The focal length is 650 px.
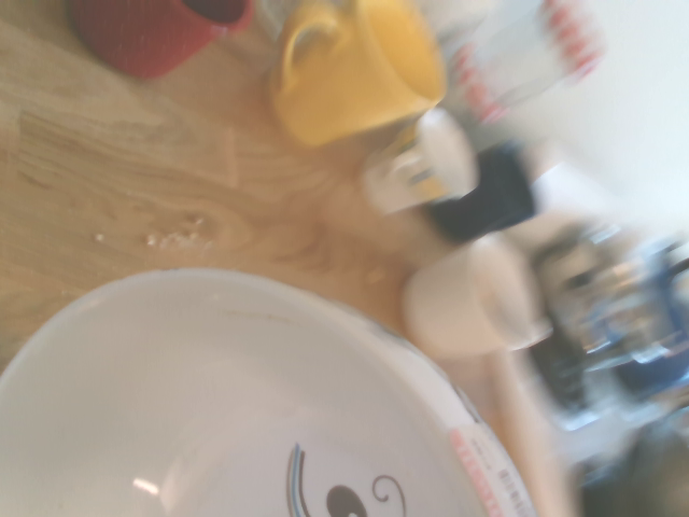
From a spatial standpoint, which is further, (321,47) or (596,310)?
(596,310)

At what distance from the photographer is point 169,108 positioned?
0.433 metres

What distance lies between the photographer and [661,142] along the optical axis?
0.816 m

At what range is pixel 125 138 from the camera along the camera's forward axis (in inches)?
15.64

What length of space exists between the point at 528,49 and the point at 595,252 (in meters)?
0.276

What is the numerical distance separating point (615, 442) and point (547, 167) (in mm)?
337

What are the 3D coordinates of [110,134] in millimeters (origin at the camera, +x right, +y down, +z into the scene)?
(-140, -70, 390)

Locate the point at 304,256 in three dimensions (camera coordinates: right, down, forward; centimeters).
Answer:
(-3.1, 0.3, 48.2)

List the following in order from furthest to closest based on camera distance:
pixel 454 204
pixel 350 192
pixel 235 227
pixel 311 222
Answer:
pixel 454 204, pixel 350 192, pixel 311 222, pixel 235 227

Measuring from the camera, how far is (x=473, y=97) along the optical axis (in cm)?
64.1

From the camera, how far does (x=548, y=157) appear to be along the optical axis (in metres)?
0.697

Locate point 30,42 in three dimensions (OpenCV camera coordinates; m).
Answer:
(-0.177, -0.118, 0.369)

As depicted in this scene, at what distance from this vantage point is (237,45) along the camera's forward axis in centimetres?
50.8

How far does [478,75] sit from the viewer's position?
0.628 metres

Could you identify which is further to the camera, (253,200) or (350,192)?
(350,192)

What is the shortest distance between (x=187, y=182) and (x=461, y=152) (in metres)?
0.251

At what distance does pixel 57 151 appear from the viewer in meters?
0.359

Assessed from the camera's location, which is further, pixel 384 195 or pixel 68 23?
pixel 384 195

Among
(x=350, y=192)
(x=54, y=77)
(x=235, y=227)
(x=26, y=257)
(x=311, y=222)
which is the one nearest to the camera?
(x=26, y=257)

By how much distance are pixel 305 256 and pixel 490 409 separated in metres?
0.243

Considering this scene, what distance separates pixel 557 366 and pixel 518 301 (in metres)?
0.199

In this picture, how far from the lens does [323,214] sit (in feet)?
1.699

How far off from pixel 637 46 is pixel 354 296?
424mm
